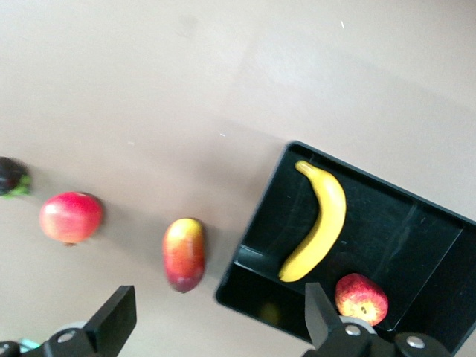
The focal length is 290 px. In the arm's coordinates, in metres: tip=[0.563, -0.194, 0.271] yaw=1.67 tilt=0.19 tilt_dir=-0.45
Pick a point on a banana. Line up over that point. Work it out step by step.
Banana: at (320, 223)
Where the gripper would land: (252, 176)
Error right in the image ≈ 0.101 m
Error up in the image ≈ -0.063 m
Image right, in the arm's axes = (cos(yaw), sin(yaw)) = (cos(1.67), sin(1.67)) = (-0.099, 0.995)
Image up, in the arm's axes = (-sin(yaw), cos(yaw)) = (-0.995, -0.099)
Move = error right × image right + error up × image up = 0.101 × (-0.099, 0.995) + (-0.063) × (-0.995, -0.099) = (0.053, 0.107) m
New position = tip + move = (0.563, -0.194) + (0.053, 0.107) = (0.616, -0.087) m
Length of the move = √(0.053² + 0.107²) = 0.119 m
Lined up to begin with (within 0.02 m)? 0.119 ≥ 0.02, so no
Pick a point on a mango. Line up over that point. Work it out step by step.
Mango: at (184, 253)
Where the gripper would land: (252, 176)
Error right in the image ≈ -0.098 m
Error up in the image ≈ -0.108 m
Image right, in the arm's axes = (cos(yaw), sin(yaw)) = (cos(1.67), sin(1.67)) = (-0.099, 0.995)
Image up, in the arm's axes = (-sin(yaw), cos(yaw)) = (-0.995, -0.099)
Move = error right × image right + error up × image up = -0.098 × (-0.099, 0.995) + (-0.108) × (-0.995, -0.099) = (0.117, -0.087) m
New position = tip + move = (0.563, -0.194) + (0.117, -0.087) = (0.680, -0.281) m
Length of the move = √(0.117² + (-0.087)²) = 0.146 m
Lined up to begin with (within 0.02 m)? 0.146 ≥ 0.02, so no
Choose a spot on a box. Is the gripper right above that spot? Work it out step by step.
Box: at (401, 231)
Where the gripper would land: (252, 176)
Error right in the image ≈ 0.231 m
Error up in the image ≈ -0.085 m
Image right, in the arm's axes = (cos(yaw), sin(yaw)) = (cos(1.67), sin(1.67)) = (-0.099, 0.995)
Image up, in the arm's axes = (-sin(yaw), cos(yaw)) = (-0.995, -0.099)
Move = error right × image right + error up × image up = 0.231 × (-0.099, 0.995) + (-0.085) × (-0.995, -0.099) = (0.062, 0.238) m
New position = tip + move = (0.563, -0.194) + (0.062, 0.238) = (0.625, 0.044) m
Length of the move = √(0.062² + 0.238²) = 0.246 m
Lined up (within 0.02 m)? 0.246 ≥ 0.02, so no
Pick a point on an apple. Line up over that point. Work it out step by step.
Apple: at (361, 299)
Where the gripper would land: (252, 176)
Error right in the image ≈ 0.166 m
Error up in the image ≈ -0.178 m
Image right, in the arm's axes = (cos(yaw), sin(yaw)) = (cos(1.67), sin(1.67)) = (-0.099, 0.995)
Image up, in the arm's axes = (-sin(yaw), cos(yaw)) = (-0.995, -0.099)
Move = error right × image right + error up × image up = 0.166 × (-0.099, 0.995) + (-0.178) × (-0.995, -0.099) = (0.161, 0.183) m
New position = tip + move = (0.563, -0.194) + (0.161, 0.183) = (0.724, -0.011) m
Length of the move = √(0.161² + 0.183²) = 0.244 m
Lined up to begin with (within 0.02 m)? 0.244 ≥ 0.02, so no
